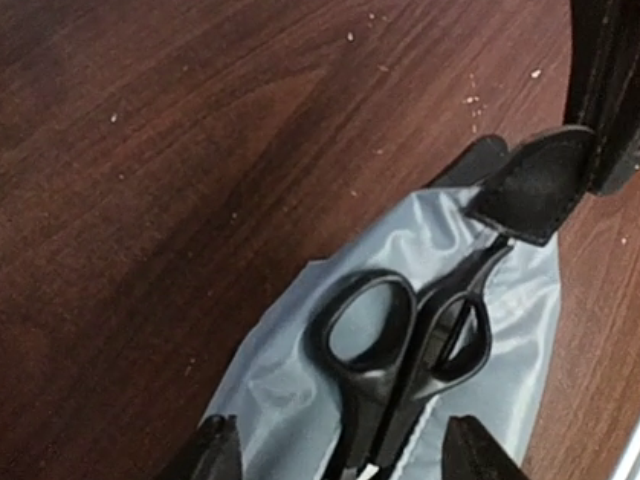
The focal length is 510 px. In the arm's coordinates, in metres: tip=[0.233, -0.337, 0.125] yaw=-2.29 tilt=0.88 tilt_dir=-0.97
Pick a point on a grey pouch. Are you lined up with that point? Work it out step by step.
Grey pouch: at (281, 398)
Spot straight below the gripper: (308, 430)
Error right in the picture ≈ -0.006 m
Error up in the picture ≈ 0.009 m
Picture right, in the arm's axes = (cos(yaw), sin(yaw)) = (cos(-2.29), sin(-2.29)) = (-0.659, -0.752)
Picture up, in the arm's axes = (-sin(yaw), cos(yaw)) = (0.752, -0.659)
Move = error right × picture right + error up × picture up = -0.006 × (-0.659, -0.752) + 0.009 × (0.752, -0.659) = (0.011, -0.001) m
New position = tip + move = (0.233, -0.337) + (0.011, -0.001) = (0.244, -0.338) m
Distance to move = √(0.011² + (-0.001)²) = 0.011 m
Lined up (within 0.02 m)? 0.011 < 0.02, so yes
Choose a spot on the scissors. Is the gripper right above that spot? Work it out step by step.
Scissors: at (434, 343)
Spot straight below the gripper: (308, 430)
Error right in the picture ≈ 0.033 m
Error up in the picture ≈ 0.023 m
Picture right, in the arm's axes = (cos(yaw), sin(yaw)) = (cos(-2.29), sin(-2.29)) = (-0.659, -0.752)
Picture up, in the arm's axes = (-sin(yaw), cos(yaw)) = (0.752, -0.659)
Move = error right × picture right + error up × picture up = 0.033 × (-0.659, -0.752) + 0.023 × (0.752, -0.659) = (-0.004, -0.040) m
New position = tip + move = (0.233, -0.337) + (-0.004, -0.040) = (0.229, -0.377) m
Distance to move = √((-0.004)² + (-0.040)²) = 0.040 m
Lined up (within 0.02 m)? 0.040 ≥ 0.02, so no
